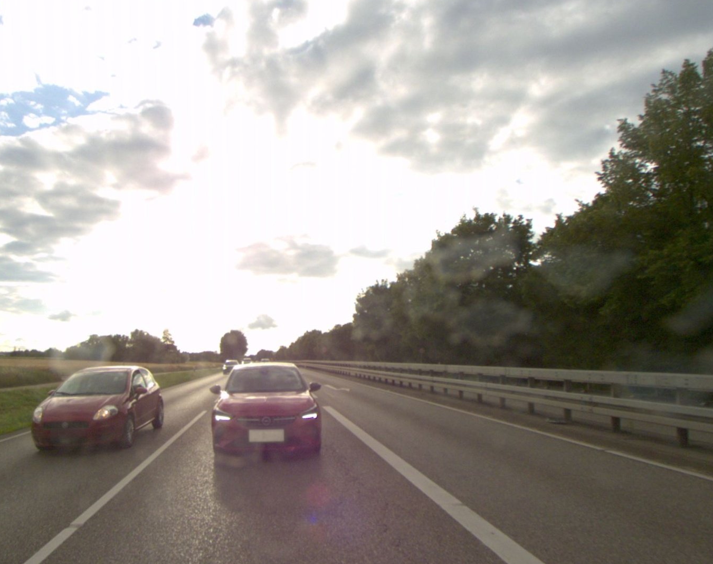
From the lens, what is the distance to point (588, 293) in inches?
936

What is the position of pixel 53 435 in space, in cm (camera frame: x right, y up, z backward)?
(-486, -241, -667)

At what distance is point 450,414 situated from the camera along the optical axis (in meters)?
13.1

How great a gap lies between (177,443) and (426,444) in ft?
15.6

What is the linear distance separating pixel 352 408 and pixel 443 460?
741 centimetres

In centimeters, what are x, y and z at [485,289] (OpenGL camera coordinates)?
(993, -95, -4220)

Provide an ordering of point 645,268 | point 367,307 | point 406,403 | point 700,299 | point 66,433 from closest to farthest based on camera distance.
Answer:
point 66,433 < point 406,403 < point 700,299 < point 645,268 < point 367,307

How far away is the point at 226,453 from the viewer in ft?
21.1

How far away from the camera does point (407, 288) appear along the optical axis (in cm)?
5633

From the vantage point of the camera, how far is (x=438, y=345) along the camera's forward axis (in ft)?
174

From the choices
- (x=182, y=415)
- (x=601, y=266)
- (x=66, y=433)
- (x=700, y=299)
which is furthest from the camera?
(x=601, y=266)

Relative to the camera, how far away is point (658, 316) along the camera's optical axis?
81.4ft

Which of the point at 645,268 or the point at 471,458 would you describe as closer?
the point at 471,458

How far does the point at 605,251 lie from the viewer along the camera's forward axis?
2491 cm

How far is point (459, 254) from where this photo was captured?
4345 cm

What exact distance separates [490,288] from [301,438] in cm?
3429

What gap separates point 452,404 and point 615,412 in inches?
264

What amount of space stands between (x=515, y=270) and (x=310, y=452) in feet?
125

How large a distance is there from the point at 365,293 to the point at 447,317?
31197 mm

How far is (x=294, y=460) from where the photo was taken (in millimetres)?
7229

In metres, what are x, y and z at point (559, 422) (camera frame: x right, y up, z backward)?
(4.39, -3.19, -11.43)

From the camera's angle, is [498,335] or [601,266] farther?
[498,335]

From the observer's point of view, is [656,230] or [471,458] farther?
[656,230]
